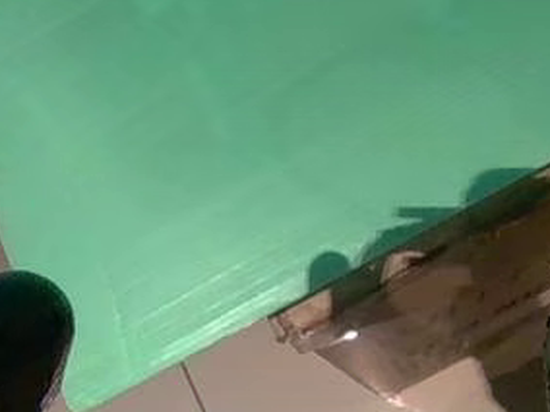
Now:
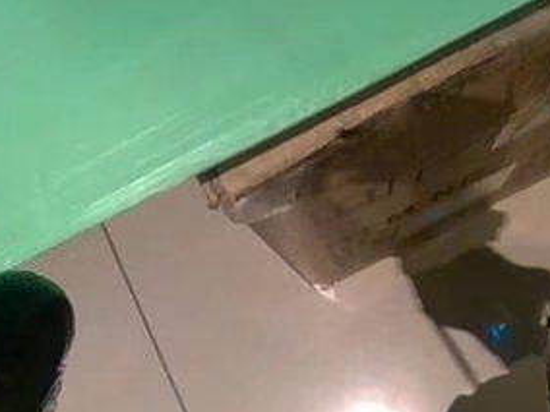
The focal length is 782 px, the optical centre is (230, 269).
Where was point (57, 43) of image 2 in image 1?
[134, 196]
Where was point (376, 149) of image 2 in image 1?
[437, 280]
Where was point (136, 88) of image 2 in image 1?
[208, 235]
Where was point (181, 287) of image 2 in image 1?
[248, 396]
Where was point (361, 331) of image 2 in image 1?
out of view
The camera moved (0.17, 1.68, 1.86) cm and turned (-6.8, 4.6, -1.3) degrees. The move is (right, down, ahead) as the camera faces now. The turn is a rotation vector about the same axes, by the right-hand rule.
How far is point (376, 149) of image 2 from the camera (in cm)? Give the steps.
Same point in image 1: (437, 280)
Lens distortion: small
Without the rotation = (437, 280) rotated by (6.8, -4.6, 1.3) degrees = (373, 191)
Disparity in y = 191 - 149 = 42 px
Pixels from centre = 191 - 269 = -78 px
Depth = (focal length · move down - pixels from centre · move ahead) / disparity = (782 · 1.68 - (-78) · 1.86) / 42 = (1313.76 - (-145.08)) / 42 = 1458.84 / 42 = 34.7 cm
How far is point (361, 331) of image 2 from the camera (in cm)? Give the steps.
Same point in image 1: out of view, so can't triangulate
Estimated depth ≈ 77.5 cm
